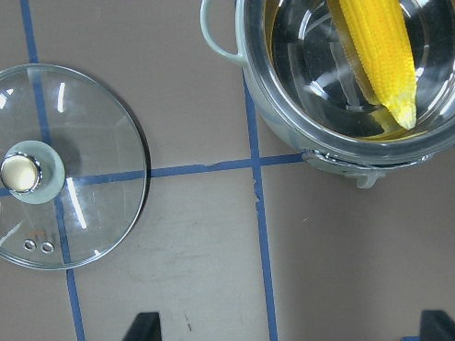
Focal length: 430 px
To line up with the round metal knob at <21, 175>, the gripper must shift left.
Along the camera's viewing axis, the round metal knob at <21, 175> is 0.441m out.
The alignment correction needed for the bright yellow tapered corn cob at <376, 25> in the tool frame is 0.089m right and 0.163m up.
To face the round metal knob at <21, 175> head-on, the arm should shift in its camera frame up.
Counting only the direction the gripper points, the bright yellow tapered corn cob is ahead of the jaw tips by 0.272m.
